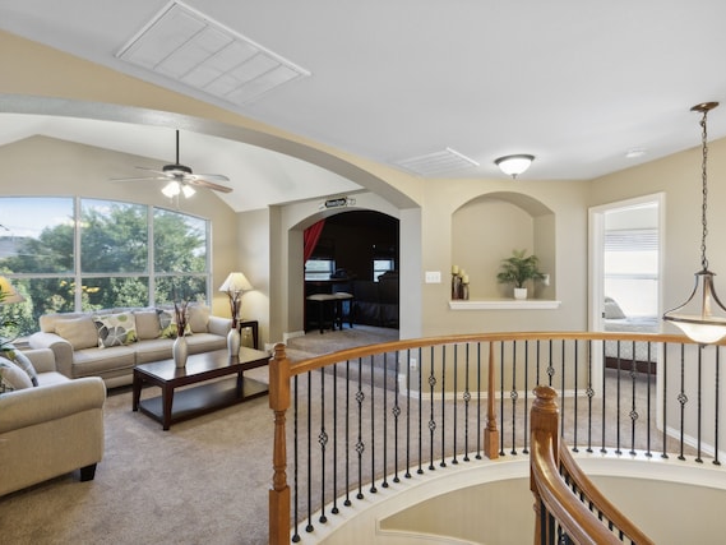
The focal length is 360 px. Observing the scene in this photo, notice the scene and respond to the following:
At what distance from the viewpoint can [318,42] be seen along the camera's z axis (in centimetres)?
160

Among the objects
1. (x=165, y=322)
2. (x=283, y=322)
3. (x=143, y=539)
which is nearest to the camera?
(x=143, y=539)

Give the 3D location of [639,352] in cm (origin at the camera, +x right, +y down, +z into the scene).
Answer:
(344, 100, 472)

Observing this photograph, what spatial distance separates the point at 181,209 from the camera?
5.64 m

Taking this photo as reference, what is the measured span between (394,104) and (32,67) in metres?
1.78

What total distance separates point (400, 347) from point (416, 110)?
1551mm

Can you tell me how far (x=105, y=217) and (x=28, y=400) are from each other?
3609mm

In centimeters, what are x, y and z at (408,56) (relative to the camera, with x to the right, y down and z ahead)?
(21, -101, 172)

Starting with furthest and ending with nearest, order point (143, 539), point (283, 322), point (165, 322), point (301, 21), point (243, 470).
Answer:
point (283, 322)
point (165, 322)
point (243, 470)
point (143, 539)
point (301, 21)

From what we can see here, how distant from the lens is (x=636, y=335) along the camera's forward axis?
2.91 metres

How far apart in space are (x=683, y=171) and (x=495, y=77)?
7.82 ft

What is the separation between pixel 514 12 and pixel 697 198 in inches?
108

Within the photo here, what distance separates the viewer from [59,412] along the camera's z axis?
2229 mm

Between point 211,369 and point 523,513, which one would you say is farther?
point 211,369

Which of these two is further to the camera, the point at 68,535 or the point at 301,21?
the point at 68,535

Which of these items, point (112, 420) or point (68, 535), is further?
point (112, 420)

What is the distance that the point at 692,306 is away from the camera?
3.13 meters

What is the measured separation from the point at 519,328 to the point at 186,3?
4003 mm

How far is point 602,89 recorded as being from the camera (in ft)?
6.80

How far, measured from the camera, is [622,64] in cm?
182

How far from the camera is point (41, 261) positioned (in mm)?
4420

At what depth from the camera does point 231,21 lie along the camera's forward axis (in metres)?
1.44

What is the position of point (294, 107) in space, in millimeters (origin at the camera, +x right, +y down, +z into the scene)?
(-428, -1013, 2227)
